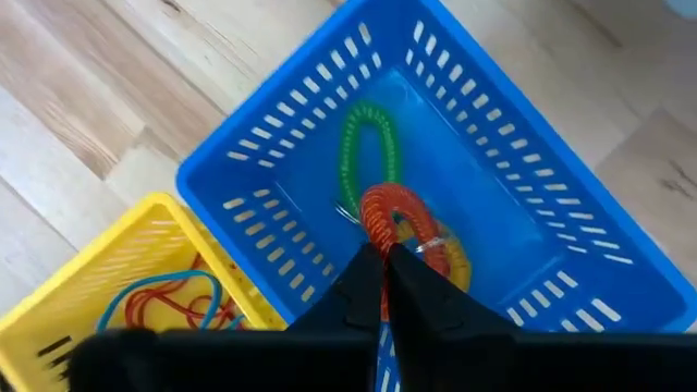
depth of the spot at pixel (89, 181)
No need to be exact.

about 20 centimetres

I'd like to know which is nearer the camera: the spot at pixel (478, 80) or the spot at pixel (28, 48).

the spot at pixel (478, 80)

Of the spot at pixel (245, 229) and the spot at pixel (203, 77), which has the smaller depth?

the spot at pixel (245, 229)

